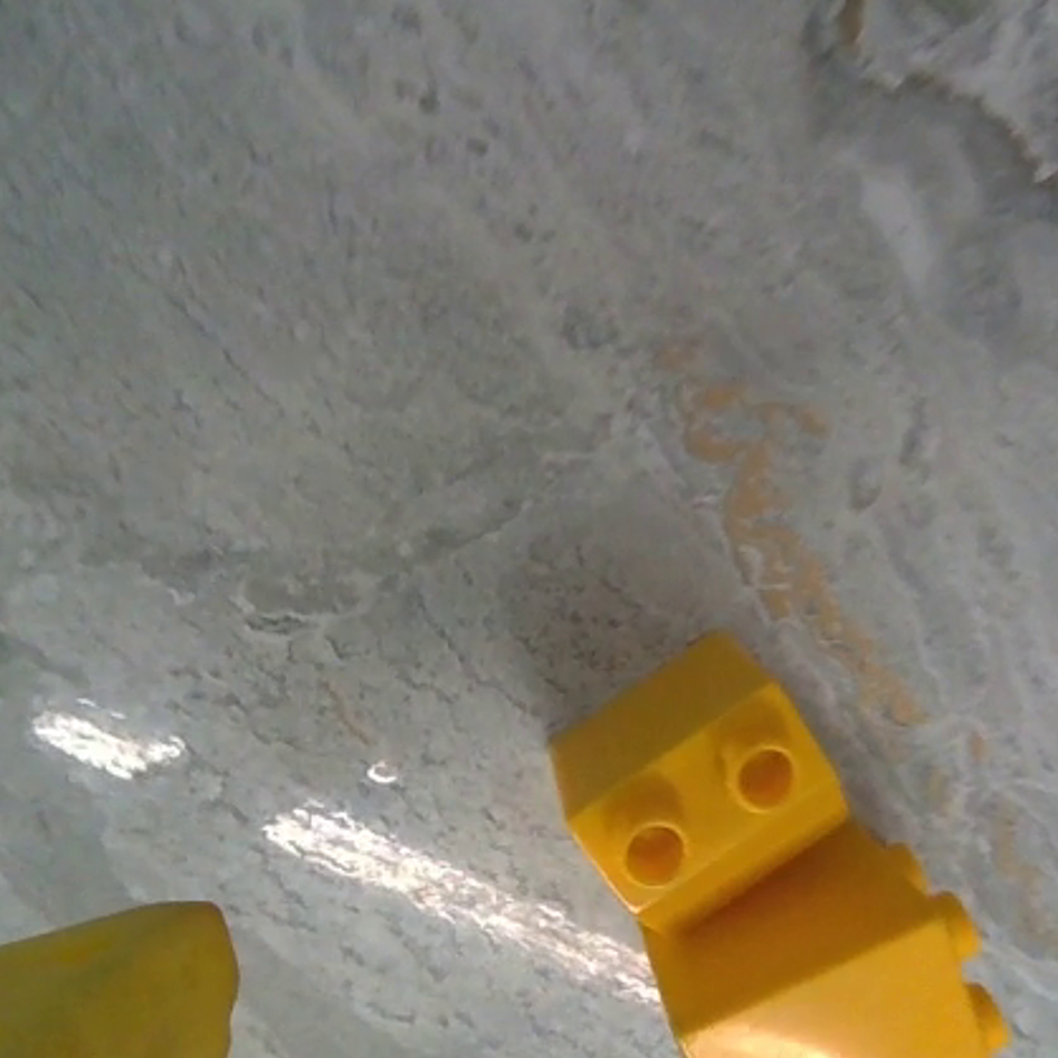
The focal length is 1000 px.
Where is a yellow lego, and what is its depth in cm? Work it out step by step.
Position in the image: (697, 780)
Endpoints: (590, 854), (797, 713)
Size in the image = sqrt((797 - 590)**2 + (854 - 713)**2) = 250 px
True size ~ 3.1 cm
Depth = focal length * true size / size in the image = 1000 * 3.1 / 250 = 12.4 cm
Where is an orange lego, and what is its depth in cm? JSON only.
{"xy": [836, 1039], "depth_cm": 12.9}
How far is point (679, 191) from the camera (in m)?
0.14
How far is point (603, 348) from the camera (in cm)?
14.0
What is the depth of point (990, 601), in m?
0.16
